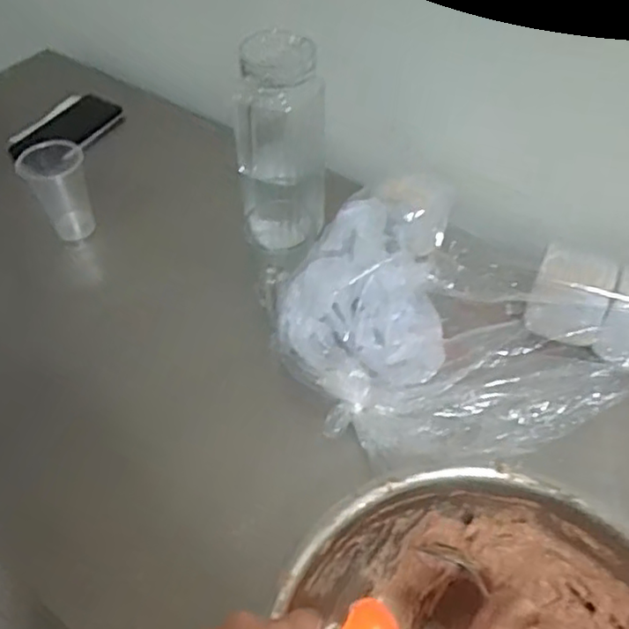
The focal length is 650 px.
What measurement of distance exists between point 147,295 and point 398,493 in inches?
31.47

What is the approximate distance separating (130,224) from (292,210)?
1.510 ft

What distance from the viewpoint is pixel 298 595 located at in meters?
0.432

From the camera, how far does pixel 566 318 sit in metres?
0.639

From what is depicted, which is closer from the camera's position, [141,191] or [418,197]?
[418,197]

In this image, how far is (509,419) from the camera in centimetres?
61.8

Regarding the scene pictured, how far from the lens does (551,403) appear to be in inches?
24.17

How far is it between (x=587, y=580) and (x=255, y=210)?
48.4 centimetres

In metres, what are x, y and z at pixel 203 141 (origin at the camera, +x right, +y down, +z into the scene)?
(-0.195, -0.305, 1.144)

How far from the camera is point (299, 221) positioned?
752 mm

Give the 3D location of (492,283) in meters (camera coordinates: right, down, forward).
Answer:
(0.175, -0.031, 0.640)

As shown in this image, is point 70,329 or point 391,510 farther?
point 70,329

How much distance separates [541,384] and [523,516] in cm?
16.6

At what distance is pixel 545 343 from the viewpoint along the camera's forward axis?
62.6 cm

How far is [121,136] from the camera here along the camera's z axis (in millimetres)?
1004

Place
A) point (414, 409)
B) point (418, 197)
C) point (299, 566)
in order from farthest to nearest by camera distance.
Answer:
point (418, 197), point (414, 409), point (299, 566)

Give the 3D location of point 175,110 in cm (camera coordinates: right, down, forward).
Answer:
(-22.7, -33.4, 106.3)

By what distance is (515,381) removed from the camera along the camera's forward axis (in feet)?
2.042

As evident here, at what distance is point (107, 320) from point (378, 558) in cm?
80.2

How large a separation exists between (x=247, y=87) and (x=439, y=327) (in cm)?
30.9

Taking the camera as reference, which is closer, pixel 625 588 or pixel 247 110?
pixel 625 588

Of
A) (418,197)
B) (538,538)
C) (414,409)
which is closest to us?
(538,538)

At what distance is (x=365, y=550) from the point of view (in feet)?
1.614
